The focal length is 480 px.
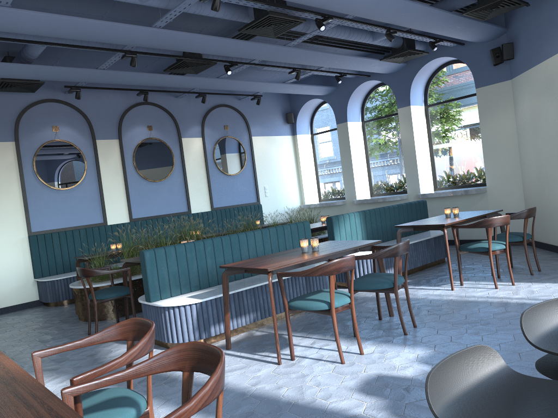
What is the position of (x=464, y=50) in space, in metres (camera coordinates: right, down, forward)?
(3.17, -2.71, 8.26)

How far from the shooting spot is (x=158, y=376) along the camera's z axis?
3836mm

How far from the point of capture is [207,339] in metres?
4.52

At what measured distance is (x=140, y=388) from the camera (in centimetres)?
364

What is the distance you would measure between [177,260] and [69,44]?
10.6 ft

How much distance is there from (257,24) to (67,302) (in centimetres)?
516

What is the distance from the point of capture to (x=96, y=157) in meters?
8.56

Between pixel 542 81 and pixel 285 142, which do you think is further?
pixel 285 142

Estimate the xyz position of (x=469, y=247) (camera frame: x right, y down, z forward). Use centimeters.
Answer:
(216, 43, 547)

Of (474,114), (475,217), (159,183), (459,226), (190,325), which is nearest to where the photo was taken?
(190,325)

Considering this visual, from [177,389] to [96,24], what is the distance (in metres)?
4.03

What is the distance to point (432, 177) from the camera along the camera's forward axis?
9.52m

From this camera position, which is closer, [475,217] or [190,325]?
[190,325]

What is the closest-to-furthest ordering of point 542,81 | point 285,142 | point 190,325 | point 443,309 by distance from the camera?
point 190,325 < point 443,309 < point 542,81 < point 285,142

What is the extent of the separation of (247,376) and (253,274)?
1.84 meters

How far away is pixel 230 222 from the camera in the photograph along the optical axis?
10.3 meters

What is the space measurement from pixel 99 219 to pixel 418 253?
215 inches

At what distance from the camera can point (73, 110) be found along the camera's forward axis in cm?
838

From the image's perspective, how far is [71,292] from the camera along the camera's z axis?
763cm

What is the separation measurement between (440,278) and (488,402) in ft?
17.0

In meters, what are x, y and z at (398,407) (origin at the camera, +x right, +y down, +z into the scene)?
(0.70, 1.16, 2.82)

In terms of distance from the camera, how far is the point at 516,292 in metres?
5.03

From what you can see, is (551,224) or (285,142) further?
(285,142)
